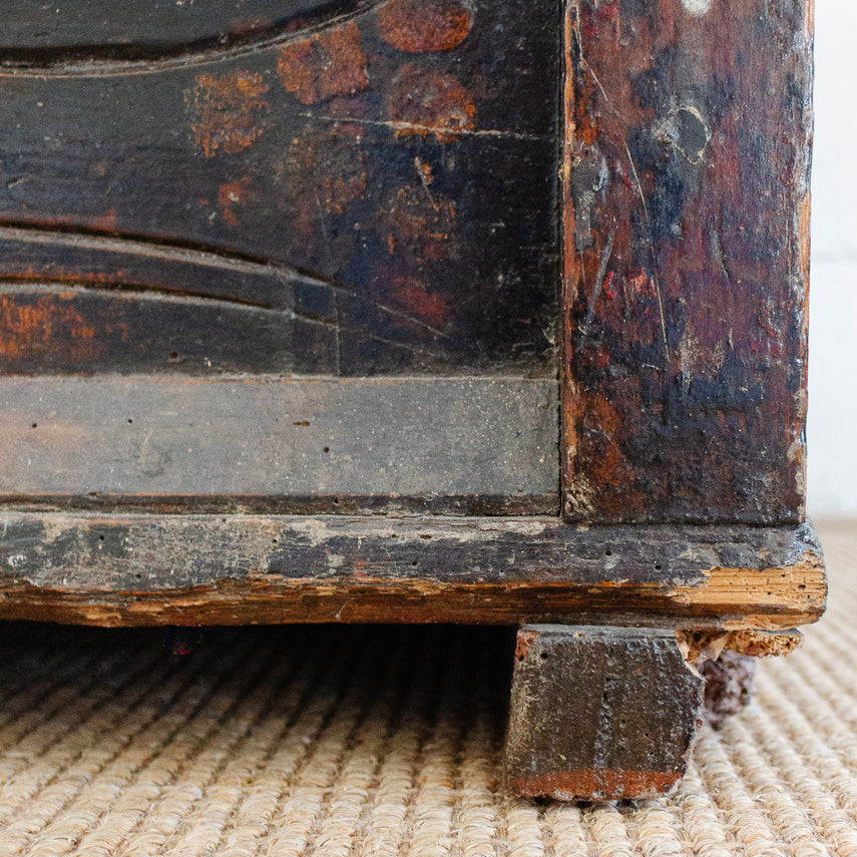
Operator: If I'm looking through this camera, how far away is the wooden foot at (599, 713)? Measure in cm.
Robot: 62.4 centimetres
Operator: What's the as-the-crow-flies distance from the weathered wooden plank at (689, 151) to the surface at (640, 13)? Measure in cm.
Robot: 5.4 centimetres
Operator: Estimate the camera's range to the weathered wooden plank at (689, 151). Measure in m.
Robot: 0.616 metres
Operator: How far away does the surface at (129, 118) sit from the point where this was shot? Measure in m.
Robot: 0.657 metres
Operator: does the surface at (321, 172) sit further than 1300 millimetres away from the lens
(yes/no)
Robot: No
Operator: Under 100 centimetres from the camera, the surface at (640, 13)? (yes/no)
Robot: Yes
